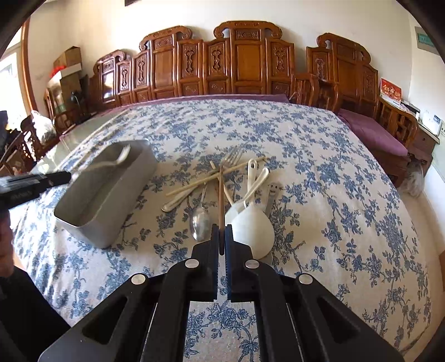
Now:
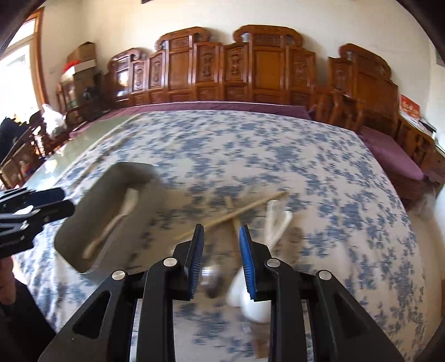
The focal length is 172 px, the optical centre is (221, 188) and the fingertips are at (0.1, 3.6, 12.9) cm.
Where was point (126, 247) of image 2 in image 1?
[122, 205]
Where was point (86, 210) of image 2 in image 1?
[84, 185]
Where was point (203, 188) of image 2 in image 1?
[190, 158]
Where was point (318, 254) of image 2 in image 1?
[297, 201]
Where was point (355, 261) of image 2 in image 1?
[336, 208]
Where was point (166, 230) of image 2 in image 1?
[158, 191]
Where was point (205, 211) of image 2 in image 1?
[192, 174]
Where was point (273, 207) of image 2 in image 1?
[252, 166]
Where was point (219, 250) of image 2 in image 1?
[205, 202]
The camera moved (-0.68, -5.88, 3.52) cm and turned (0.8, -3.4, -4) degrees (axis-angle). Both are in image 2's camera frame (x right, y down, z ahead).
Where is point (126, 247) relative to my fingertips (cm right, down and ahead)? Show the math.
Same point in image 1: (122, 205)
Lens distortion: too large to triangulate
Depth: about 19.2 cm
Right of the camera: about -12.6 cm
Down from the camera: about 7.8 cm
Offset = (right, down, depth) - fingertips = (-12.6, 7.8, 19.2) - (0.1, 3.6, 12.9) = (-12.7, 4.2, 6.3) cm
Between the fingers? no
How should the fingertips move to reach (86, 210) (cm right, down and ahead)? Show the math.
Same point in image 1: (84, 185)
Lens distortion: too large to triangulate
Depth: about 22.8 cm
Right of the camera: about -23.4 cm
Down from the camera: about 4.0 cm
Offset = (right, down, depth) - fingertips = (-23.4, 4.0, 22.8) - (0.1, 3.6, 12.9) = (-23.5, 0.4, 9.9) cm
Between the fingers? no
